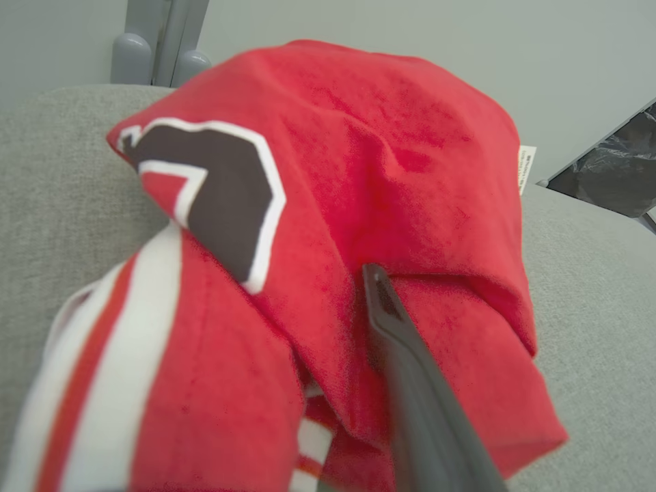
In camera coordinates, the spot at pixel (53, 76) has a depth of 36 centimetres.
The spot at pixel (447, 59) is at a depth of 50 centimetres.
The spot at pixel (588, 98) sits 67 centimetres from the camera.
